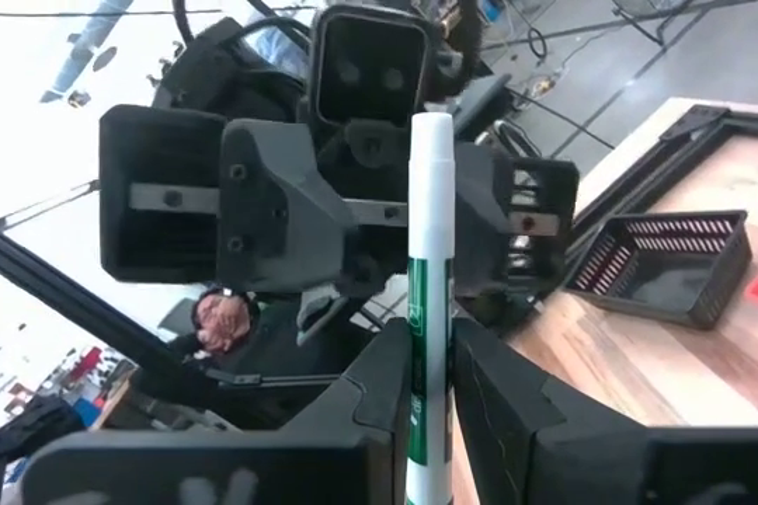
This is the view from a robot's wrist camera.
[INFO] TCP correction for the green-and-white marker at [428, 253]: 1 millimeter to the left, 22 millimeters up.
